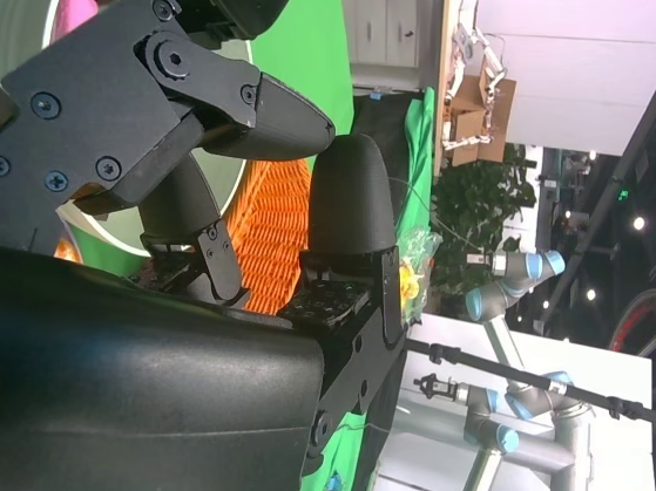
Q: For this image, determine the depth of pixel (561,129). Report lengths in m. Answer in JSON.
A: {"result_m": 2.71}
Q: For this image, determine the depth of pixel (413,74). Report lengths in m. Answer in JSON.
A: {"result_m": 2.37}
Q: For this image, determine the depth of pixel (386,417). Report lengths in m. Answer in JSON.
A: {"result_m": 1.36}
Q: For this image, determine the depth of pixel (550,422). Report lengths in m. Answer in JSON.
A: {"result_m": 1.68}
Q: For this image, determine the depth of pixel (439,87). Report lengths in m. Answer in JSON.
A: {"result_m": 2.09}
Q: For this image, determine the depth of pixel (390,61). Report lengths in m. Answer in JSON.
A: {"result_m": 2.35}
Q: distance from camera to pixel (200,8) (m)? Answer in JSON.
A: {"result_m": 0.30}
